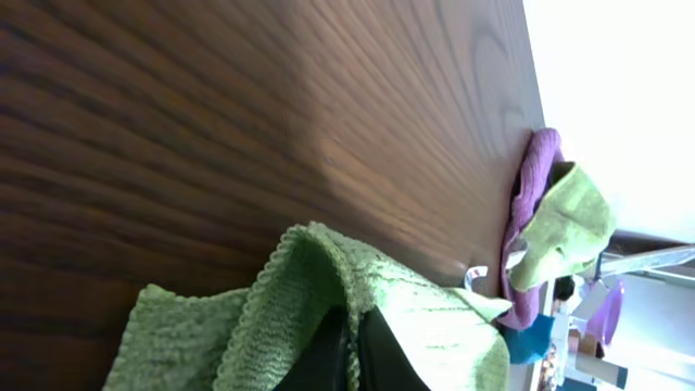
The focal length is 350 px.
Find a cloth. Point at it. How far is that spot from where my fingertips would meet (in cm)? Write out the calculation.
Where the fingertips would meet: pixel (347, 320), depth ≈ 9.5 cm
Cloth: pixel (568, 231), depth ≈ 38.5 cm
Forward = object depth - fingertip depth = 38.5 - 9.5 = 29.0 cm
Right of the fingertips ≈ 24.0 cm
Down from the fingertips ≈ 0.6 cm
Total distance = √(forward² + right² + down²) = √(29.0² + 24.0² + 0.6²) = 37.6 cm
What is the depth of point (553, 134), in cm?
44.0
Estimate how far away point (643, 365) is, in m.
1.676
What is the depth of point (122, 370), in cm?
7.1
